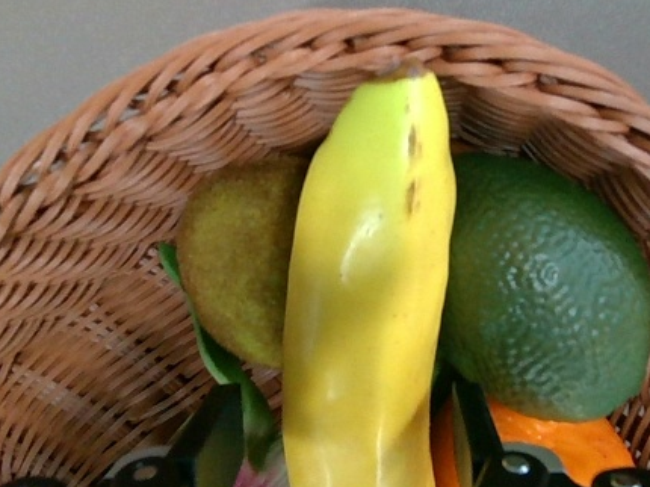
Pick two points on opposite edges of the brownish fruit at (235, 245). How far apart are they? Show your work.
Real size ≈ 5.5 cm
Edges: (222, 346), (247, 163)
Size in pixels = √((247 − 222)² + (346 − 163)²) = 185 px
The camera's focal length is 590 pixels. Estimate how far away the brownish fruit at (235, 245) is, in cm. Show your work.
Distance from the camera = focal length × real size / size in pixels = 590 × 5.5 / 185 = 17.5 cm
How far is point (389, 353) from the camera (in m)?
0.132
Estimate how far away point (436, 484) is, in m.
0.170
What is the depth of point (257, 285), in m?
0.161
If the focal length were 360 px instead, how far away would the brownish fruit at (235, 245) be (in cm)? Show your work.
Distance from the camera = focal length × real size / size in pixels = 360 × 5.5 / 185 = 10.7 cm
